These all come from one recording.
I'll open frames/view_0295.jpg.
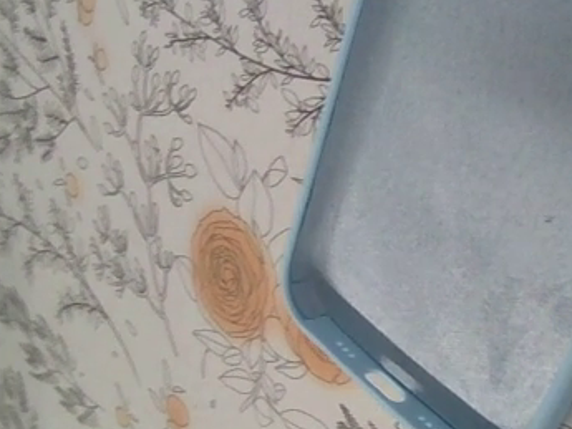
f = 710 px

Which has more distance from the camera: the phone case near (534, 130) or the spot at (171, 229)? spot at (171, 229)
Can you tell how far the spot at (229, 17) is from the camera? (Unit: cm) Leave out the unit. 19.9
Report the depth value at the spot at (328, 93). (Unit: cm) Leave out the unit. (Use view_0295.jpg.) 16.1
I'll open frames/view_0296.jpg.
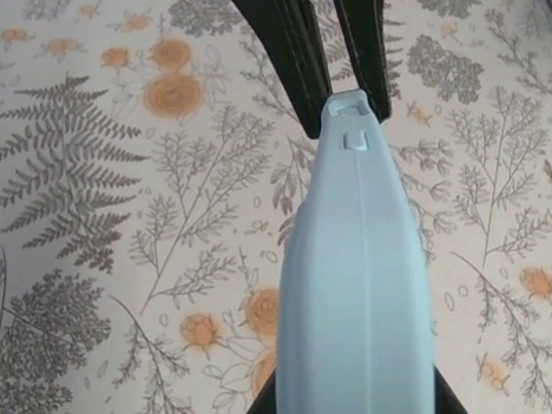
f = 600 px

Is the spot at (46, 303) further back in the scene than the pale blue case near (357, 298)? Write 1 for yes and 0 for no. 1
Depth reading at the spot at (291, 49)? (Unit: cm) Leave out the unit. 16.7
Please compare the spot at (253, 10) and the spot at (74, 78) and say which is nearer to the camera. spot at (253, 10)
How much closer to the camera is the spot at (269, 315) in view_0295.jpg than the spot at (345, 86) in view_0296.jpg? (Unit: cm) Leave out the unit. 22.8
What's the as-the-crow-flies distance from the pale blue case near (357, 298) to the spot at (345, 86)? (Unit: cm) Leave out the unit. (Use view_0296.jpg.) 38.5
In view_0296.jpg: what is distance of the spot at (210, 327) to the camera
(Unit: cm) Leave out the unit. 34.3
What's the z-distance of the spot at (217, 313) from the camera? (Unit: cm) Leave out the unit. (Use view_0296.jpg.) 34.8
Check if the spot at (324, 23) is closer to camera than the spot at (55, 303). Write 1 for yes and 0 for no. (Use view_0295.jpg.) 1
